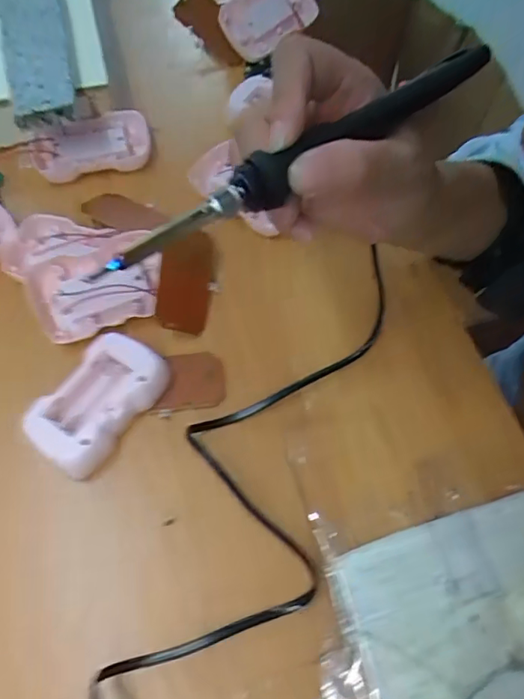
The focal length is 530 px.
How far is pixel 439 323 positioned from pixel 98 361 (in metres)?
0.231

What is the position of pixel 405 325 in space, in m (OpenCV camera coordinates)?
(0.101, -0.017, 0.376)

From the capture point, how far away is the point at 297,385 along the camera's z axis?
32.9cm

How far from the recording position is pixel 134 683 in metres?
0.261

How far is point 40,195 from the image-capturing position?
1.383 feet

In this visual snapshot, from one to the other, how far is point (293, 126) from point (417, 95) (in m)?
0.066

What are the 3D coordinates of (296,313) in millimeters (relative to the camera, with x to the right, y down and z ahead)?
(28, -30, 442)

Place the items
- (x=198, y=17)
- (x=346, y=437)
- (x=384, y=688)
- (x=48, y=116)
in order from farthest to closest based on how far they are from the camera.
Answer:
(x=198, y=17), (x=48, y=116), (x=346, y=437), (x=384, y=688)

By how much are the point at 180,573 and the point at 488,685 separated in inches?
6.39

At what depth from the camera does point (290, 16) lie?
49.1 centimetres

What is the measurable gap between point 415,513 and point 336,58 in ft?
0.774

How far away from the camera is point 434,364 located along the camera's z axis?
360mm

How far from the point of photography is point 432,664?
0.861 feet

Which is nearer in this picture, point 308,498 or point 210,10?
point 308,498

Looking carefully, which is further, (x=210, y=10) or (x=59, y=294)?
(x=210, y=10)

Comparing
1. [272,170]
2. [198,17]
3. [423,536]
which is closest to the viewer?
[272,170]

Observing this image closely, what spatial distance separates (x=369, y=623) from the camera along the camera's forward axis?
27.2 cm

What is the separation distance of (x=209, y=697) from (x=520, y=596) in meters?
0.166

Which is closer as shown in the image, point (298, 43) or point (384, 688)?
point (298, 43)

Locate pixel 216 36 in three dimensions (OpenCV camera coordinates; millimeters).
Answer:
(-42, -289, 492)

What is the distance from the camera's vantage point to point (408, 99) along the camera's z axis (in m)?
0.237

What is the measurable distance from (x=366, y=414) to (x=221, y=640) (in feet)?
0.496

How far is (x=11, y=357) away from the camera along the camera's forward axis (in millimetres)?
386
